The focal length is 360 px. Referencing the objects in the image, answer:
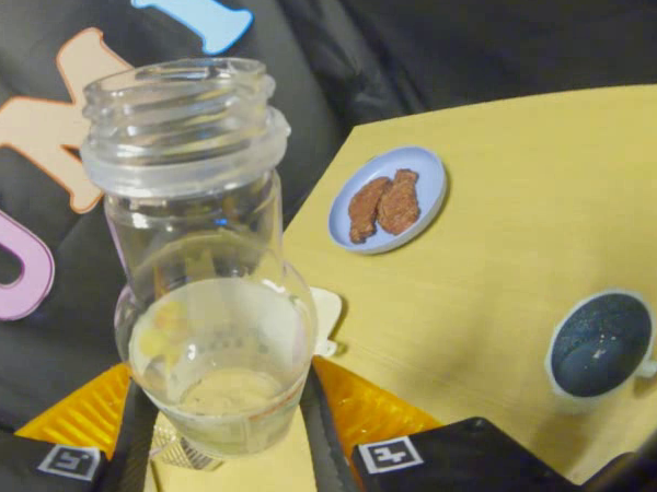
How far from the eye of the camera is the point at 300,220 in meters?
0.652

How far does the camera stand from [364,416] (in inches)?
4.12

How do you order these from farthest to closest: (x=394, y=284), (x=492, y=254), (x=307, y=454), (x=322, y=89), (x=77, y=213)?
1. (x=322, y=89)
2. (x=77, y=213)
3. (x=394, y=284)
4. (x=492, y=254)
5. (x=307, y=454)

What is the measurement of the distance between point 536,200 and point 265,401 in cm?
40.5

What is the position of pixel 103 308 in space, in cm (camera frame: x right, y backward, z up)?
(-43.9, -60.9, -15.7)

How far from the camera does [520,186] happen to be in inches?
16.02

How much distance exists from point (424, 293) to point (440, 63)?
2.720ft

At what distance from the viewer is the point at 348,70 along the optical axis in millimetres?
876

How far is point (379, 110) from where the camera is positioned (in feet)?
3.035

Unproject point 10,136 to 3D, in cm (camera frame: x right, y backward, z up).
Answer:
(-58.7, -44.9, 23.7)

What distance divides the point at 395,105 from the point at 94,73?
771 millimetres

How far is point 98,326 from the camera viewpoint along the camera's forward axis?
0.605 metres

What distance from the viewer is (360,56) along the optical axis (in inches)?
34.13

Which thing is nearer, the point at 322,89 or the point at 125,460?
the point at 125,460

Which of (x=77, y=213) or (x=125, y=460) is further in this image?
(x=77, y=213)

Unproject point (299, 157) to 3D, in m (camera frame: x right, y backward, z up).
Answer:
(-0.062, -0.813, 0.234)

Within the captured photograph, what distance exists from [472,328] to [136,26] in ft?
2.829

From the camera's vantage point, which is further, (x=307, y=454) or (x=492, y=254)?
(x=492, y=254)

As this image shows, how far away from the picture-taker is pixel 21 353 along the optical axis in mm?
508

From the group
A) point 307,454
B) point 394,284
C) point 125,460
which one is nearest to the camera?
point 125,460

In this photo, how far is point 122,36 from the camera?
54.1 cm

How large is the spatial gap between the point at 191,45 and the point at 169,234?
797 millimetres

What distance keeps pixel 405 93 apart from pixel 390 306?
2.707 ft
